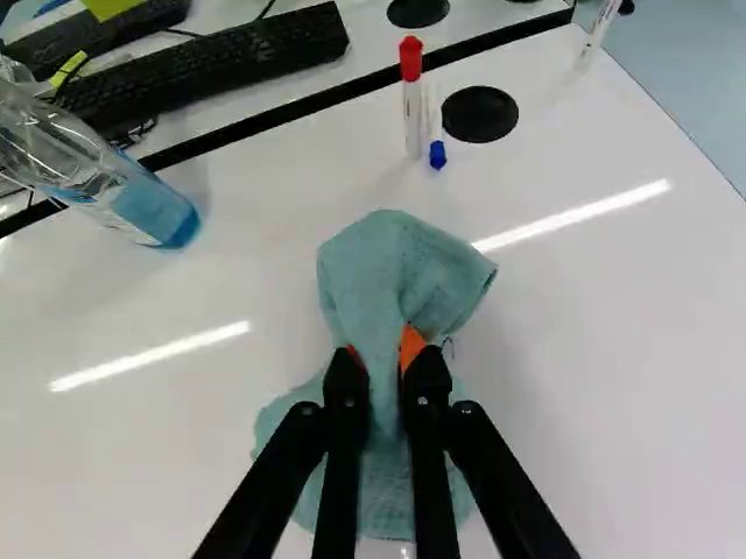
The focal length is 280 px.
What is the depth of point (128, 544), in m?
0.226
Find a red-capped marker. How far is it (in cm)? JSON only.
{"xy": [410, 47], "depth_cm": 21.6}
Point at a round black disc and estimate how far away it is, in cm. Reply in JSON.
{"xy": [480, 113], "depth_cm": 32.6}
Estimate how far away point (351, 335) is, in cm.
13.2
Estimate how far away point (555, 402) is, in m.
0.225
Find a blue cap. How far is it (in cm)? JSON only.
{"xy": [438, 160], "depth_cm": 30.2}
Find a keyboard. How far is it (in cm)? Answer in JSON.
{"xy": [99, 41], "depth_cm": 43.5}
